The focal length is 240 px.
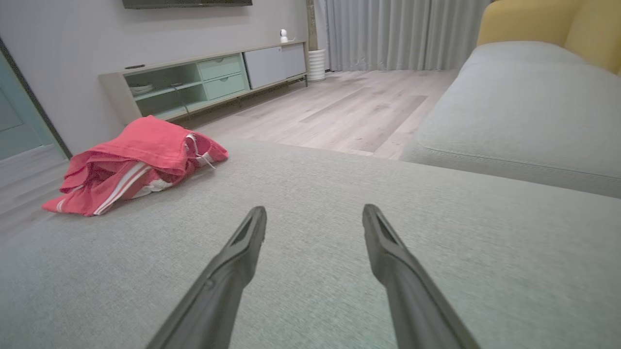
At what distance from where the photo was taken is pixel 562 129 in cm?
41.2

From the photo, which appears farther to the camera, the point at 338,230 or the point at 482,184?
the point at 482,184

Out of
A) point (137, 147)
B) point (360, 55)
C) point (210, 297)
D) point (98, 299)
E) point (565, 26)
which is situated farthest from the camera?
point (360, 55)

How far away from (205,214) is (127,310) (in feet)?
0.390

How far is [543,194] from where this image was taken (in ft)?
0.815

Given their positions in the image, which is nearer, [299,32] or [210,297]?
[210,297]

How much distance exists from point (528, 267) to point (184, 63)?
217.0 centimetres

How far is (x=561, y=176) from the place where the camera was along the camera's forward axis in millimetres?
359

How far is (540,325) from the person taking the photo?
0.450 feet

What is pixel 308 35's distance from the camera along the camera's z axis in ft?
10.046

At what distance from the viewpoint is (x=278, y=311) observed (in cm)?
17.0

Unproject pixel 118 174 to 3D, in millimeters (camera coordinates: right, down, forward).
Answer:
(-256, -26, 314)

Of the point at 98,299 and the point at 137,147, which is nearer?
the point at 98,299

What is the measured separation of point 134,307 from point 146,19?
233.0 centimetres

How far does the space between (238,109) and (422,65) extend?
2416 millimetres

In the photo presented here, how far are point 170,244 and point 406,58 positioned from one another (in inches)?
144.76

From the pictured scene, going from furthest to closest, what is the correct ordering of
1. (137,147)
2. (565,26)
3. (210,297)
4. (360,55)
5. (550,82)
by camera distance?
(360,55) → (565,26) → (550,82) → (137,147) → (210,297)

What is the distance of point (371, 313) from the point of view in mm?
158

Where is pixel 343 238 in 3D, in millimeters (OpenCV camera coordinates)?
(30, 40, 217)

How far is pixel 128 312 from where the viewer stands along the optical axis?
191 mm

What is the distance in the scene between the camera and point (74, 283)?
0.228 metres

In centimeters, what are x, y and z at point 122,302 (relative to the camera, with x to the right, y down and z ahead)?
(-16.1, 9.3, 20.0)

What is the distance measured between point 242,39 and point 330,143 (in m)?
1.798
